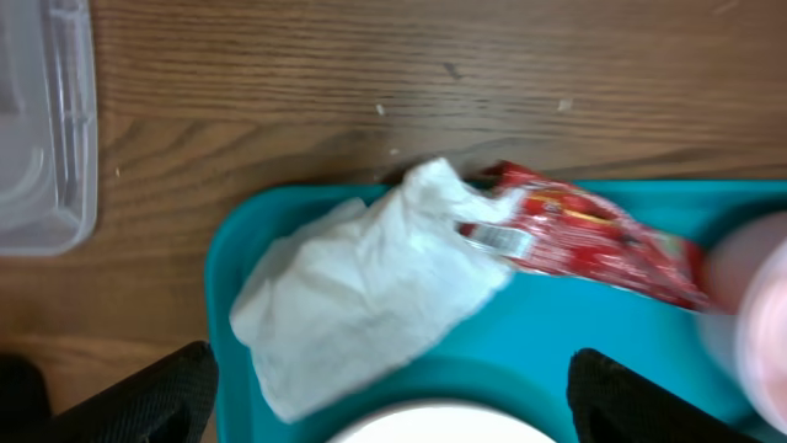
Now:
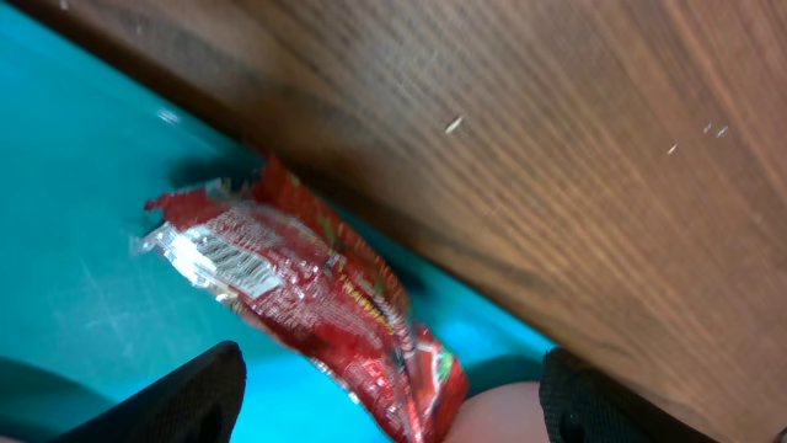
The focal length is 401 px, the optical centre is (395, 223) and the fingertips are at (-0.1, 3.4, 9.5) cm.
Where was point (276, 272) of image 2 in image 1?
[527, 232]
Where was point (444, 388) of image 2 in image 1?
[685, 256]
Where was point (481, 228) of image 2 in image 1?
[626, 145]
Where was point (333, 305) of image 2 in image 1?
[571, 232]
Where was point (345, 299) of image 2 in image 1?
[575, 223]
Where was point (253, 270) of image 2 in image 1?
[511, 238]
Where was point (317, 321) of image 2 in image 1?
[569, 251]
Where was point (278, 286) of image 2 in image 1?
[531, 240]
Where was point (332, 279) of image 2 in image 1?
[560, 215]
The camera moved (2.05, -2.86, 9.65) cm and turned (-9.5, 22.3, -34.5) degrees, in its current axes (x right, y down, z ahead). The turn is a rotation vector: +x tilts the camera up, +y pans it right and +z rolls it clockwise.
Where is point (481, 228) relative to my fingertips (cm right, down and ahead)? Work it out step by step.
Same point in image 1: (626, 145)
Lens distortion: small
Corrected for the turn = (626, 145) rotated by (9.5, -22.3, 34.5) degrees = (480, 180)
Disparity in y = 180 - 228 = -48 px
Pixels from centre = 180 - 223 = -43 px
Depth = (focal length * move down - pixels from centre * move ahead) / disparity = (401 * (-2.86) - (-43) * 9.65) / (-48) = (-1146.86 - (-414.95)) / (-48) = -731.91 / (-48) = 15.2 cm
Right of the camera = (x - centre x) * depth / focal length = (481 - 395) * 15.2 / 401 = 3.3 cm
Down from the camera = (y - centre y) * depth / focal length = (228 - 223) * 15.2 / 401 = 0.2 cm
From the fingertips = (right, down, depth) - fingertips = (3.3, 0.2, 15.2) - (-0.1, 3.4, 9.5) = (3.4, -3.2, 5.7) cm
Would closing now pinch that exact spot? no
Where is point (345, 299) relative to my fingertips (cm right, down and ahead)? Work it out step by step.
Same point in image 1: (575, 223)
Lens distortion: small
Corrected for the turn = (575, 223) rotated by (9.5, -22.3, 34.5) degrees = (406, 212)
Disparity in y = 212 - 299 = -87 px
Pixels from centre = 212 - 223 = -11 px
Depth = (focal length * move down - pixels from centre * move ahead) / disparity = (401 * (-2.86) - (-11) * 9.65) / (-87) = (-1146.86 - (-106.15)) / (-87) = -1040.71 / (-87) = 12.0 cm
Right of the camera = (x - centre x) * depth / focal length = (345 - 395) * 12.0 / 401 = -1.5 cm
Down from the camera = (y - centre y) * depth / focal length = (299 - 223) * 12.0 / 401 = 2.3 cm
From the fingertips = (right, down, depth) - fingertips = (-1.5, 2.3, 12.0) - (-0.1, 3.4, 9.5) = (-1.4, -1.1, 2.5) cm
Would closing now pinch that exact spot? no
